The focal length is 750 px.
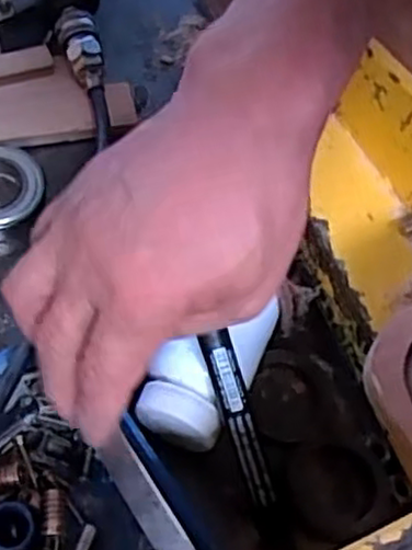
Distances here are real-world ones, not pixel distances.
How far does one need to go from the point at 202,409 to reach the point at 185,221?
11.0 centimetres

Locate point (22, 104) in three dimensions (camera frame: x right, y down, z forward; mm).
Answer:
(-113, -106, 448)

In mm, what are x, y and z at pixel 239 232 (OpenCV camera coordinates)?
(11, -15, 269)

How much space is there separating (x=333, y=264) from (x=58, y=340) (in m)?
0.157

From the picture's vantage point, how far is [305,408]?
39.5 cm

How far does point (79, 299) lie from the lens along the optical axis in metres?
0.283

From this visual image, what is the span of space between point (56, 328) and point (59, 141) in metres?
0.192

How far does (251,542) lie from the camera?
360mm

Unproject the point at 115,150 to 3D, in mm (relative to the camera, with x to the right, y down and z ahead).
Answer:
(-37, -51, 301)

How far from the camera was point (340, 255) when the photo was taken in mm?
385

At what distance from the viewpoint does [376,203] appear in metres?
0.406

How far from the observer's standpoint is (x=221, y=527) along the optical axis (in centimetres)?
36.0

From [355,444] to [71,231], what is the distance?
18.9cm

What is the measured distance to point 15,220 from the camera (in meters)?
0.407

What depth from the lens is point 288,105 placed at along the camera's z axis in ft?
0.900

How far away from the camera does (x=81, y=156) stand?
456 millimetres
